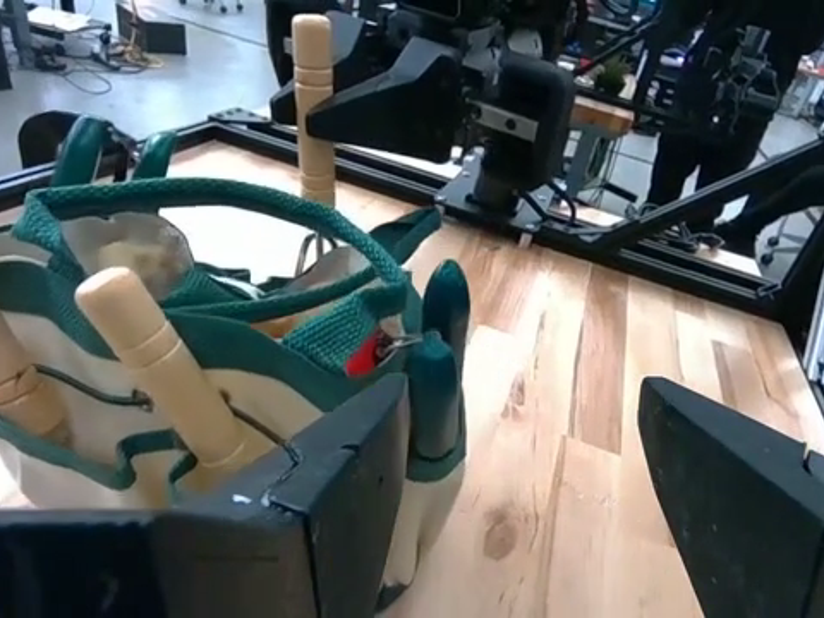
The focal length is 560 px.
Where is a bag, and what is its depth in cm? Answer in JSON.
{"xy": [258, 357], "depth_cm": 15.5}
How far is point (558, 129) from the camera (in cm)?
27.4
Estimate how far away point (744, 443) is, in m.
0.075
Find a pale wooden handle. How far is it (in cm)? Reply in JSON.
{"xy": [117, 302], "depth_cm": 13.2}
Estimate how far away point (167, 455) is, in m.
0.168
